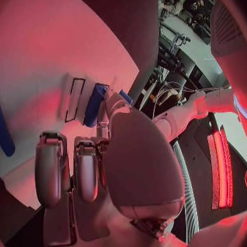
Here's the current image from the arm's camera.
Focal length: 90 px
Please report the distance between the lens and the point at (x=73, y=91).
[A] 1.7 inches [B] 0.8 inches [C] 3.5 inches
[C]
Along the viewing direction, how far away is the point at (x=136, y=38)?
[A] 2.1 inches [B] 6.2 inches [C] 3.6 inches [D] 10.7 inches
[B]
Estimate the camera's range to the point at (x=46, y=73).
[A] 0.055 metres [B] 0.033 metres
[A]
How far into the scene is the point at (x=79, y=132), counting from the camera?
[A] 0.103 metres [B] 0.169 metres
[B]
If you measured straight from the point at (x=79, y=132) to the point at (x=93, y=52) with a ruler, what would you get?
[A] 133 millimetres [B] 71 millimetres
[A]
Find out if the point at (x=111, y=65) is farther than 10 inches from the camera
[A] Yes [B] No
[B]
